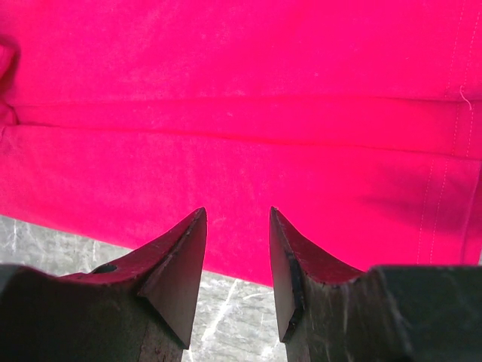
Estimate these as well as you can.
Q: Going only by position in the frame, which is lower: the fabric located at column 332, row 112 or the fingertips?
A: the fingertips
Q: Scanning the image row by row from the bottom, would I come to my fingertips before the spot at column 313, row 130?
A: yes
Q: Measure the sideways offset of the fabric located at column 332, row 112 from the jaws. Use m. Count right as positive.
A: 0.057
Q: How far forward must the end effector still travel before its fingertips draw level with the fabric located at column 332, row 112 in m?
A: 0.067
